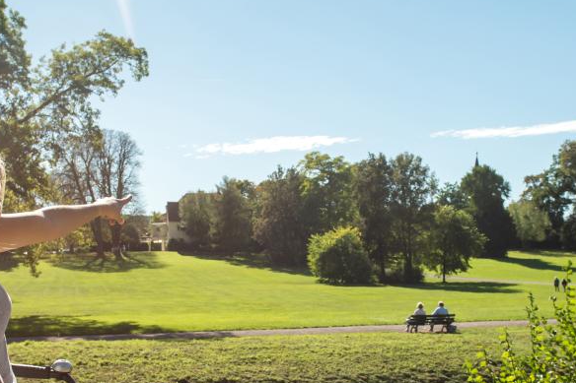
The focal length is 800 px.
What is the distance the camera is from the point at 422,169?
64498 mm

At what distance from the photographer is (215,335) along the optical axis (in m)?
25.7

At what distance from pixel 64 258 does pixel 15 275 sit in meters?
9.97

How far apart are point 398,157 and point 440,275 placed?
35.1 feet

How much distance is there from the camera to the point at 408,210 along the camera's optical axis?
206ft

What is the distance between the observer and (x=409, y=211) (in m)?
62.8

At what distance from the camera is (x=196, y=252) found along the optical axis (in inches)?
3013

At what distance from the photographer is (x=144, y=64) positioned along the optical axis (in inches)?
1279

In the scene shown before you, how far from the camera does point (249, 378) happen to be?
17.7m

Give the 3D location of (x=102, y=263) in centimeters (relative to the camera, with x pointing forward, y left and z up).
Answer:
(6003, 1407, -549)

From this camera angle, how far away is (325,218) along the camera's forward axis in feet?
232

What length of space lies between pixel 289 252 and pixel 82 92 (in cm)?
3970

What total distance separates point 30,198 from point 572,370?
24.9m

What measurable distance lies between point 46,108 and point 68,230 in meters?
29.5

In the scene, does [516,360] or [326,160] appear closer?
[516,360]

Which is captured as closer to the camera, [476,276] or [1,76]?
[1,76]

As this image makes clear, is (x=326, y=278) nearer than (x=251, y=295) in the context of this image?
No

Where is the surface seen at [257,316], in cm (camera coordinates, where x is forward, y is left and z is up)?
(3349, 128, -533)

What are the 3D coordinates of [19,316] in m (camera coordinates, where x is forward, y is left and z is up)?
(32.25, 11.00, -5.14)

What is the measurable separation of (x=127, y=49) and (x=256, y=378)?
18.2 metres

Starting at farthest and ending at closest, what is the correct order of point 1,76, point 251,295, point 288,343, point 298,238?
point 298,238, point 251,295, point 1,76, point 288,343

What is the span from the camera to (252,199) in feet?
254

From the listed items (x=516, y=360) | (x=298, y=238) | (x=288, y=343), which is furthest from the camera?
(x=298, y=238)
